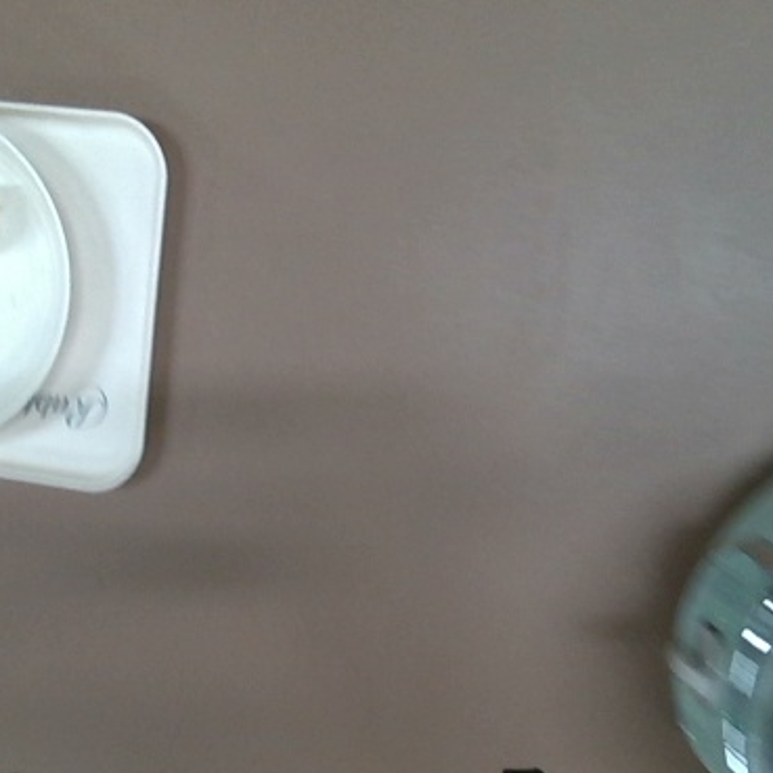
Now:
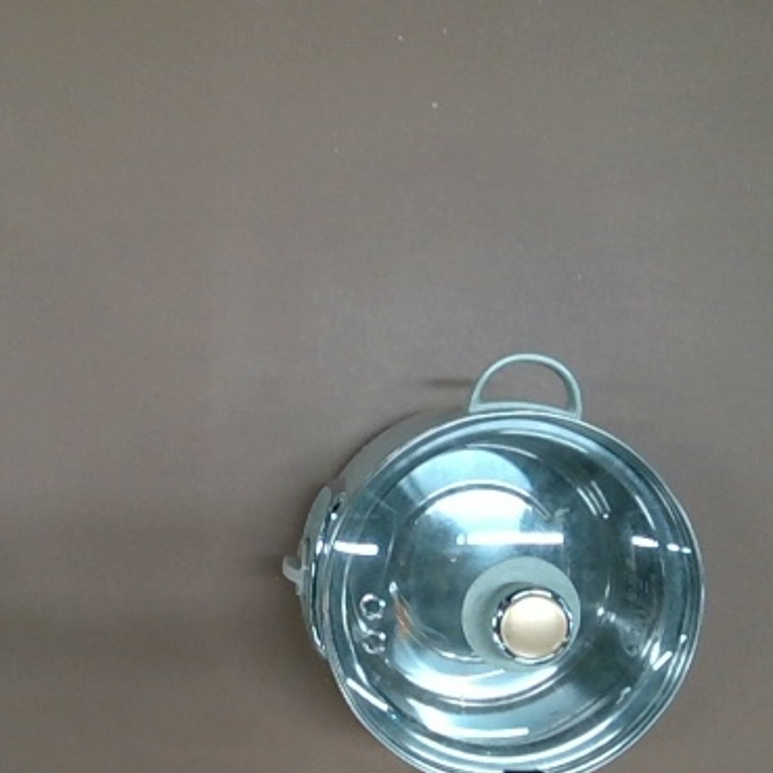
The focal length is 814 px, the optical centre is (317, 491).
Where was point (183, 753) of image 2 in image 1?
out of view
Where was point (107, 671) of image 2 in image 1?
[396, 751]
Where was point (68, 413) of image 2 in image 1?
[349, 432]
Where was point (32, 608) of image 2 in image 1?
[303, 672]
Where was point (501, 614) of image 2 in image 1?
out of view
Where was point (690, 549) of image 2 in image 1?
out of view
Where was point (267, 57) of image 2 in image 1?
out of view
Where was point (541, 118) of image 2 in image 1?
out of view
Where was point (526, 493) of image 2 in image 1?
out of view
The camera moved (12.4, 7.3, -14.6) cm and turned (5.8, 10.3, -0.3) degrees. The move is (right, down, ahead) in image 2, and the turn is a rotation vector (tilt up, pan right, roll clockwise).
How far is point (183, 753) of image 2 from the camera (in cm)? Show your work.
Match in image 1: out of view, so can't triangulate
Depth ≈ 64.8 cm
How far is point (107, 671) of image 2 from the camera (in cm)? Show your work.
Match in image 1: (396, 751)
Lens distortion: small
Without the rotation = (396, 751) rotated by (-5.8, -10.3, 0.3) degrees = (248, 845)
Disparity in y = 845 - 671 = 174 px
Pixels from centre = 845 - 491 = 354 px
Depth = (focal length × move down - pixels from centre × move ahead) / disparity = (814 × 7.3 - 354 × (-14.6)) / 174 = (5942.2 - (-5168.4)) / 174 = 11110.6 / 174 = 63.9 cm
